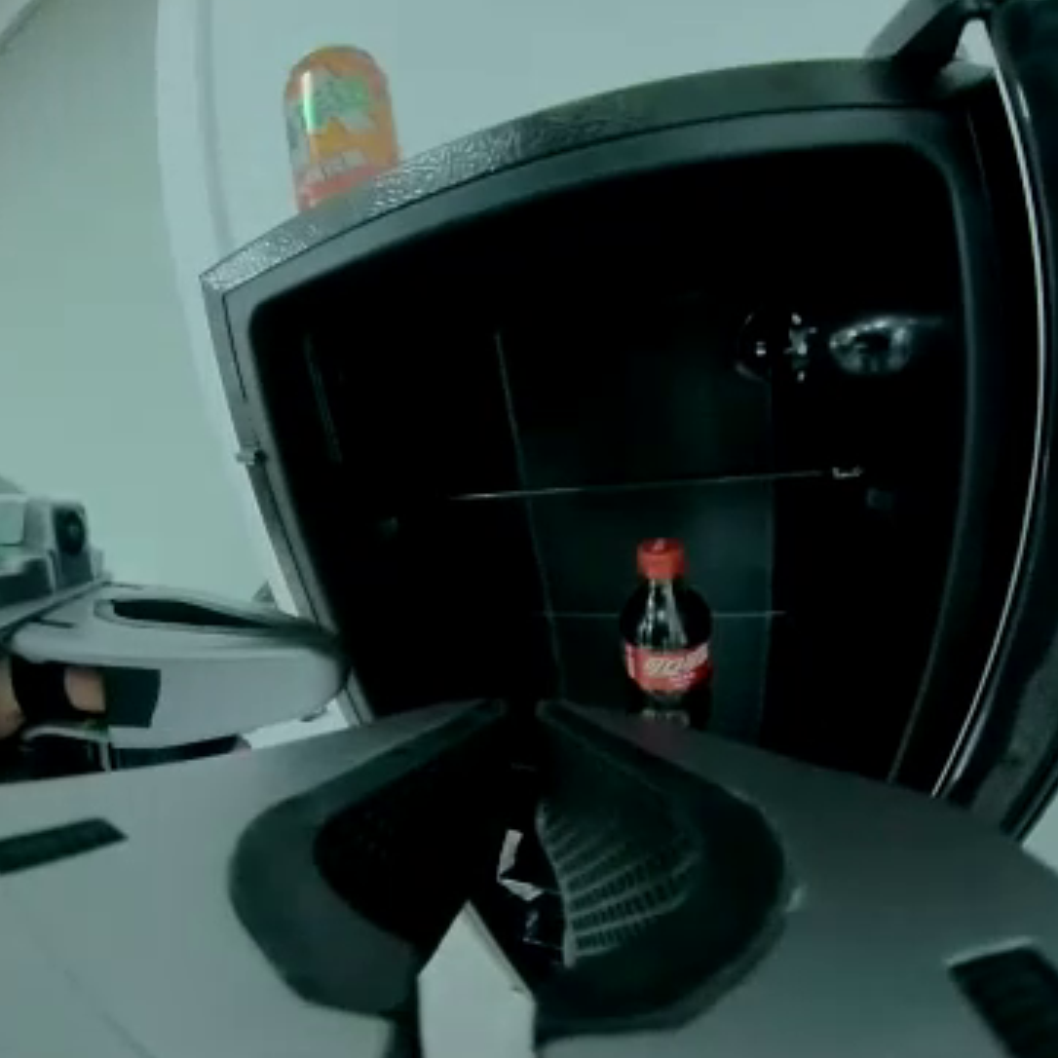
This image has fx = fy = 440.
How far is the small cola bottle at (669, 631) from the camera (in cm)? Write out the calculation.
True size ~ 6.0 cm
Edges: (621, 631), (711, 631)
Apparent size = 711 - 621 = 90 px
Distance from the camera = focal length * true size / apparent size = 440 * 6.0 / 90 = 29.3 cm
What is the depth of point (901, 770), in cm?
16.5
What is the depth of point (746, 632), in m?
0.479
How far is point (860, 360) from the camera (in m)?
0.164
